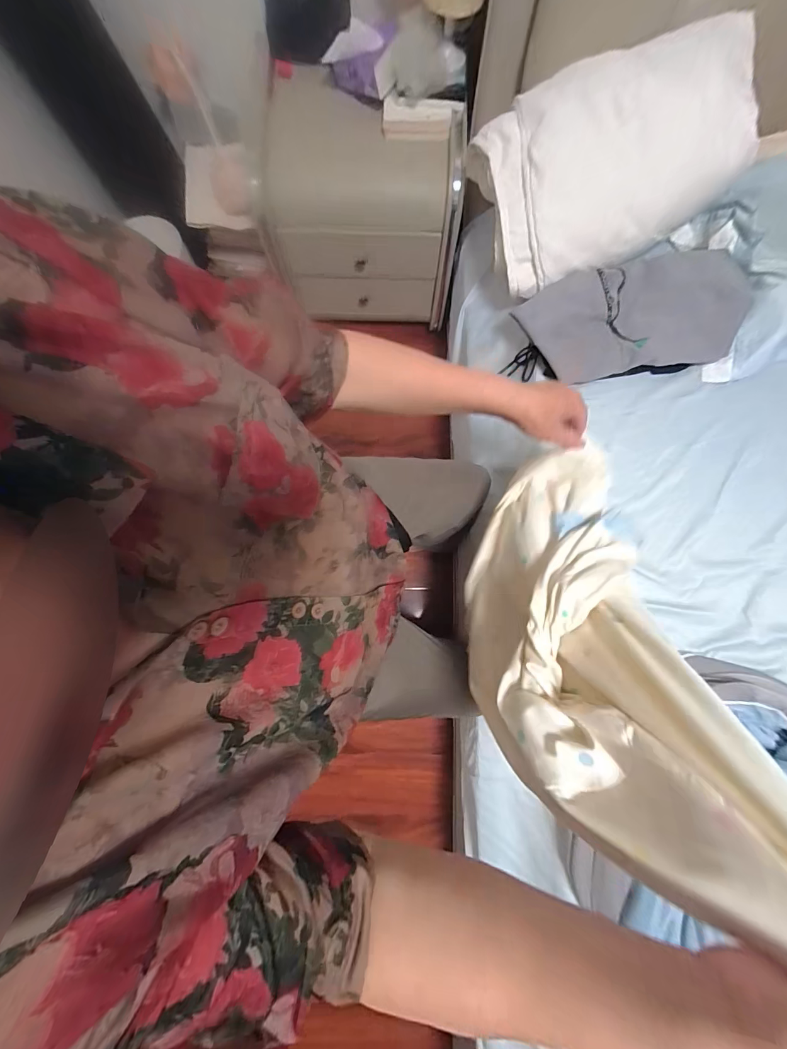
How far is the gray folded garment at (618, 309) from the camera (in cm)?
67.5
